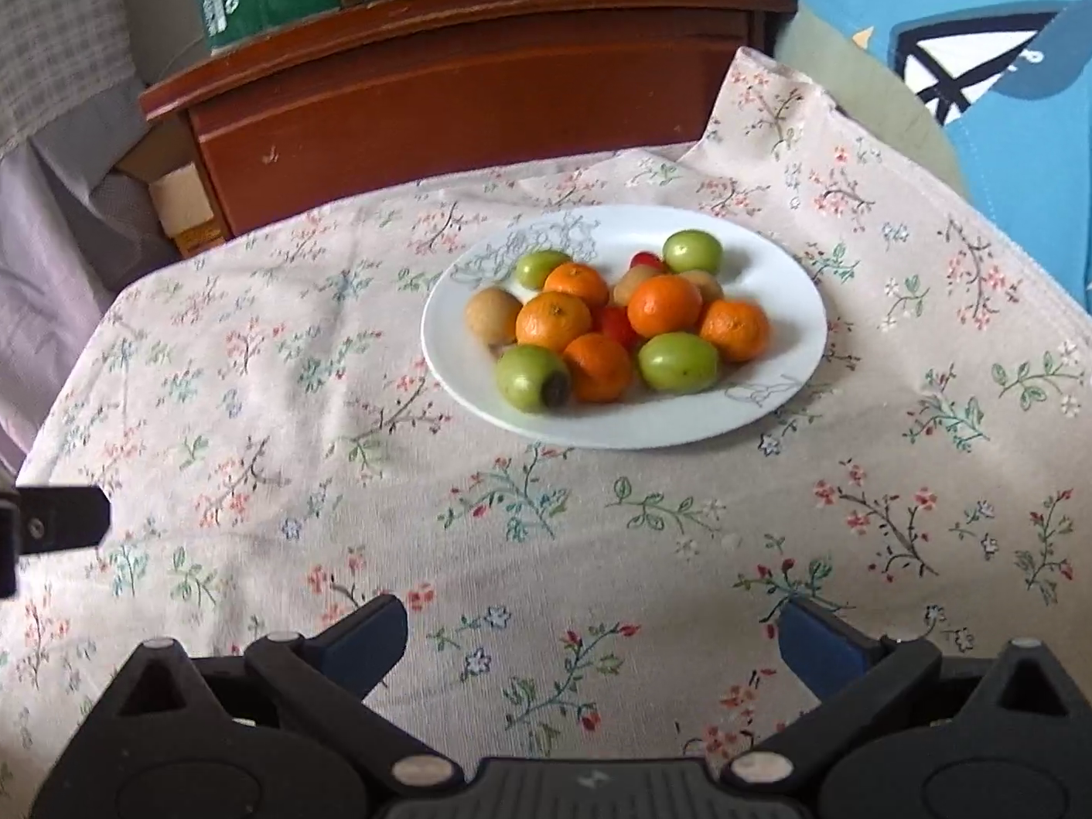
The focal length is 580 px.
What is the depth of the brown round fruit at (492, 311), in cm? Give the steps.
Real span ≈ 2.8 cm
Opposite edges: (485, 344), (498, 287)
Span in the image = √((498 − 485)² + (344 − 287)²) = 58 px
Distance = focal length × real span / span in the image = 580 × 2.8 / 58 = 28.0 cm
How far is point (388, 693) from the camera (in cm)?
17.8
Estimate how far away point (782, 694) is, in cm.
17.1
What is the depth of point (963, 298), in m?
0.220
